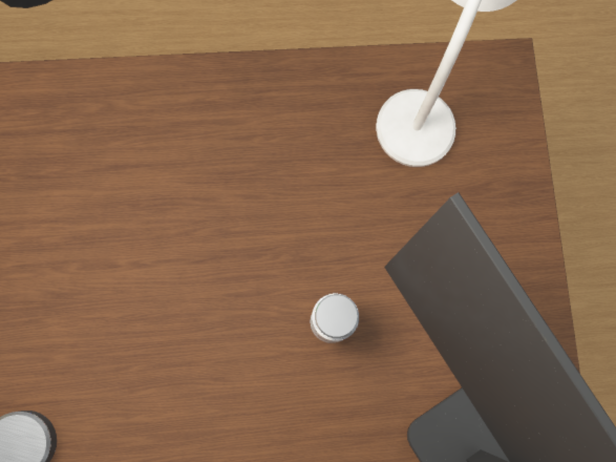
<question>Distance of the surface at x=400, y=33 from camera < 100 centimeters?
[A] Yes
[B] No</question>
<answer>B</answer>
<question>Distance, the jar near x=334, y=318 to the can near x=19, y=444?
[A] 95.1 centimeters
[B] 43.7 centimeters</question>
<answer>B</answer>
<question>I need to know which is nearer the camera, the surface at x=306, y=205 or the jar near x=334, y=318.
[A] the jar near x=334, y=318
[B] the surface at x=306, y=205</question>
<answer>A</answer>
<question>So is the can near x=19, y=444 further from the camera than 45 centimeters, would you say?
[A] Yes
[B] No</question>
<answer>A</answer>
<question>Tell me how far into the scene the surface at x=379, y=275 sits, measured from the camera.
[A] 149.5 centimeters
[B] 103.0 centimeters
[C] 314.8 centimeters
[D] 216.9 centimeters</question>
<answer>B</answer>
